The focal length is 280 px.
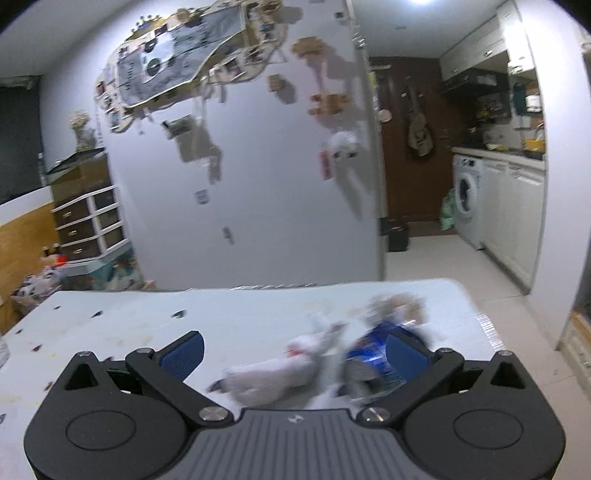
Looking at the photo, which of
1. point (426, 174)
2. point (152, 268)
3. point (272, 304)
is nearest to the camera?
point (272, 304)

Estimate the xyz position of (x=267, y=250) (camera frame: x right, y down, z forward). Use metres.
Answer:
(-0.108, -0.076, 1.096)

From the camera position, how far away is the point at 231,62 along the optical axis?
782mm

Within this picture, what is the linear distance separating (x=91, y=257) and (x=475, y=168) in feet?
9.15

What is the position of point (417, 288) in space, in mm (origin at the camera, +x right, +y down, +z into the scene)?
(215, 34, 454)

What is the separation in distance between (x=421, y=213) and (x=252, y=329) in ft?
9.76

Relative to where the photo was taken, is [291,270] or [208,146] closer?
[208,146]

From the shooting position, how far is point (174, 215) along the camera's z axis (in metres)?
1.10

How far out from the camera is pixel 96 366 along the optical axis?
73 mm

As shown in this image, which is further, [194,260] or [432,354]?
[194,260]

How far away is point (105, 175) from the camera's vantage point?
1.03 meters

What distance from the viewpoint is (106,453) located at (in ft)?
0.12

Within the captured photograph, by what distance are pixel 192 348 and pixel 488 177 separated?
2.41 metres

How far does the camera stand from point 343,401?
0.28 meters

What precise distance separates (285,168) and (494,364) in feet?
3.15

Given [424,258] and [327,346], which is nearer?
[327,346]

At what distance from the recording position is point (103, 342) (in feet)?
1.43

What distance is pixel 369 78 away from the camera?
2.510 ft

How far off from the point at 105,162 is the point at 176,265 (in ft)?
2.08

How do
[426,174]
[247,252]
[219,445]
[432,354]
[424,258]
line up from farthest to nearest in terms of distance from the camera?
1. [426,174]
2. [424,258]
3. [247,252]
4. [432,354]
5. [219,445]

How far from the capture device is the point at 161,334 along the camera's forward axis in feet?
1.46

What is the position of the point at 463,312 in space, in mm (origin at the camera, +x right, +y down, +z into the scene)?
(262, 67, 368)

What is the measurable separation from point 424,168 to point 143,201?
2748 millimetres
